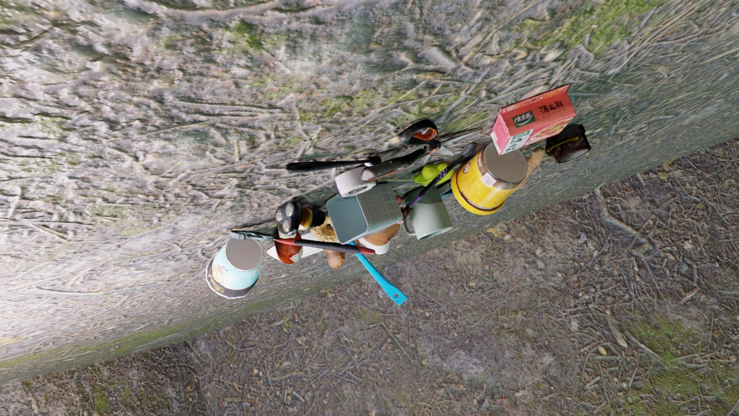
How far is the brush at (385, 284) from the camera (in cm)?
107.7
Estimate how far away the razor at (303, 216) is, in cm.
97.6
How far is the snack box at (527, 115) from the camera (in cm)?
86.1
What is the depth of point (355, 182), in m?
0.857
